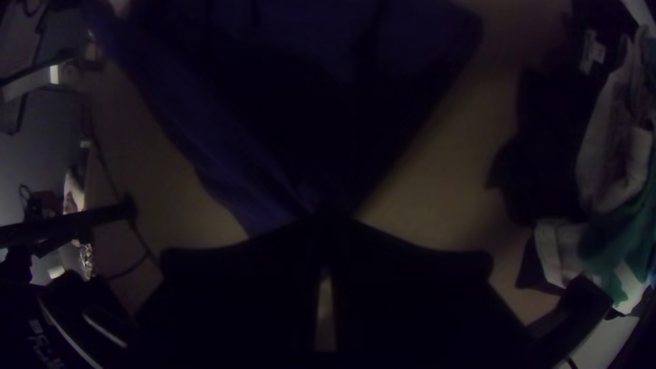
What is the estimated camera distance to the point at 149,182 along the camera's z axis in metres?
0.270

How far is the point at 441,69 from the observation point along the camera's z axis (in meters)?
0.186

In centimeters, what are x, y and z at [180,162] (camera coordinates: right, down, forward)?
(-18.2, 0.8, 24.8)

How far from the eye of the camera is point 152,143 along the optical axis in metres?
0.266

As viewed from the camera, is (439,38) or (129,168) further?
(129,168)

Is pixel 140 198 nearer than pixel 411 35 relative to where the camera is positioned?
No

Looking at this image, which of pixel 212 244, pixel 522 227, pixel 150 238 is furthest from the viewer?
pixel 150 238

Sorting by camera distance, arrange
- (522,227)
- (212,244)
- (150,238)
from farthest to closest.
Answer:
1. (150,238)
2. (212,244)
3. (522,227)

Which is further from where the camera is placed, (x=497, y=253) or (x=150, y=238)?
(x=150, y=238)

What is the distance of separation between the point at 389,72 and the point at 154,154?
1.029 feet

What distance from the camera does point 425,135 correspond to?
0.629 ft

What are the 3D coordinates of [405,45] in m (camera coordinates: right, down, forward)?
(0.071, -0.103, 0.192)

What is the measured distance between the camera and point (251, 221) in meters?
0.185

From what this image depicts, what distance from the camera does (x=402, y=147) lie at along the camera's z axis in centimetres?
19.7

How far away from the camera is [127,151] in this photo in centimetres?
28.5

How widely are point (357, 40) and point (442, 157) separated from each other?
128mm

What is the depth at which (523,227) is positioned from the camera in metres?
0.167

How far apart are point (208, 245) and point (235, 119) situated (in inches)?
6.49

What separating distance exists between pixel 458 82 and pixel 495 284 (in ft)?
0.699

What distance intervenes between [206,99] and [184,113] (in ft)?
0.100

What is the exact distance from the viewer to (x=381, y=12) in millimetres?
192

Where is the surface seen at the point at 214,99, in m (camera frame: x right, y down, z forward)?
(-0.108, -0.054, 0.198)
